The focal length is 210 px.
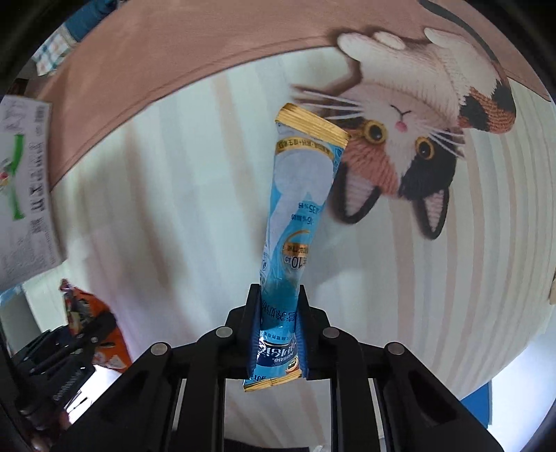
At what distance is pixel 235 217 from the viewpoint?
151mm

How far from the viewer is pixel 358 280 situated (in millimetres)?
154

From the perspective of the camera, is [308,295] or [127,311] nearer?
[308,295]

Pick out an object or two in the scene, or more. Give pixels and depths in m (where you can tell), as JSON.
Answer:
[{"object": "cat-face mat", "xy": [417, 128], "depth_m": 0.120}, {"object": "pale striped floor", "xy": [173, 208], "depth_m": 0.154}, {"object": "snack bag", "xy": [97, 306]}]

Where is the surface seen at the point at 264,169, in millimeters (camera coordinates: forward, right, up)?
(142, -8, 45)

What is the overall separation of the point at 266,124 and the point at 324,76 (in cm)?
5.9

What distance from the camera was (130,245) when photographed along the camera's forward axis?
0.166 m

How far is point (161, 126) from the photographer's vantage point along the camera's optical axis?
139mm

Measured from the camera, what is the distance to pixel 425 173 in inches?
5.06

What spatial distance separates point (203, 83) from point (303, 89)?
77mm

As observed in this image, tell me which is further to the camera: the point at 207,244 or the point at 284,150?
the point at 207,244

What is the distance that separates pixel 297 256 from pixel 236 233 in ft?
0.237

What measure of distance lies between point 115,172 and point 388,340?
0.988 feet

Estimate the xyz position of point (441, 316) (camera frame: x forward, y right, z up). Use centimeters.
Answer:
(15.7, 16.7, -8.2)

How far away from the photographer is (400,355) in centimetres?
5.8

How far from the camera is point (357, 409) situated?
0.128 feet

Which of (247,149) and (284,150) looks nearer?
(284,150)

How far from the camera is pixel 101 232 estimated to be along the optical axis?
166 mm
